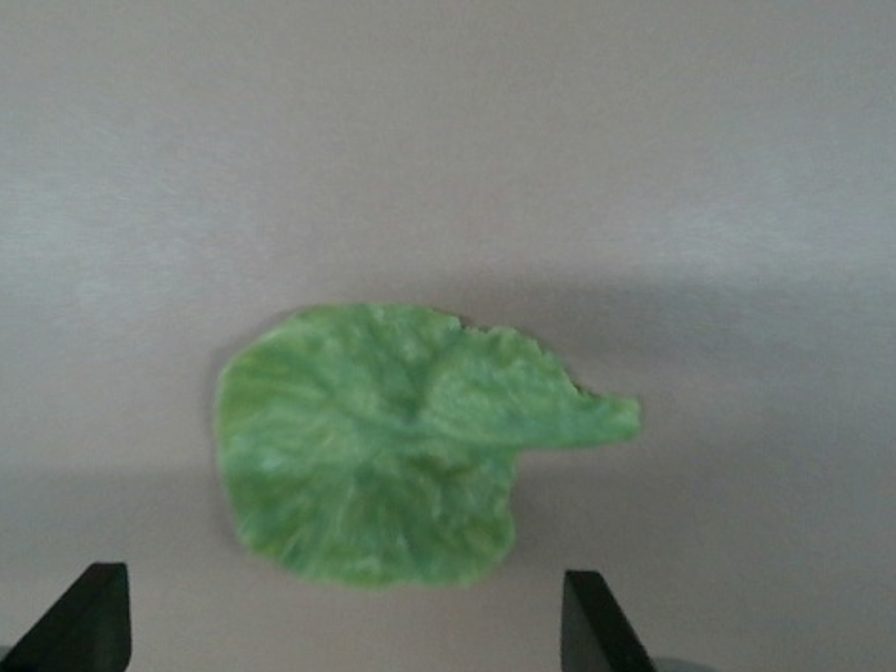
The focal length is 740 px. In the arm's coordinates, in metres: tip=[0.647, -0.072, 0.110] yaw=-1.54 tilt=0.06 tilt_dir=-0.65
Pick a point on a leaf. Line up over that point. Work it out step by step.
Leaf: at (376, 424)
Where the gripper would land: (354, 486)
Offset right in the image ~ 0.009 m
Offset up in the image ~ 0.024 m
Image right, in the arm's axes = (cos(yaw), sin(yaw)) = (cos(-1.54), sin(-1.54)) = (0.031, -1.000)
Image up, in the arm's axes = (-sin(yaw), cos(yaw)) = (1.000, 0.031)
Move = offset right * image right + offset up * image up = 0.009 * (0.031, -1.000) + 0.024 * (1.000, 0.031) = (0.024, -0.008) m
New position = tip + move = (0.647, -0.072) + (0.024, -0.008) = (0.671, -0.080) m
Length of the move = sqrt(0.024**2 + (-0.008)**2) = 0.025 m
Lined up before moving (within 0.02 m)? 0.025 >= 0.02, so no
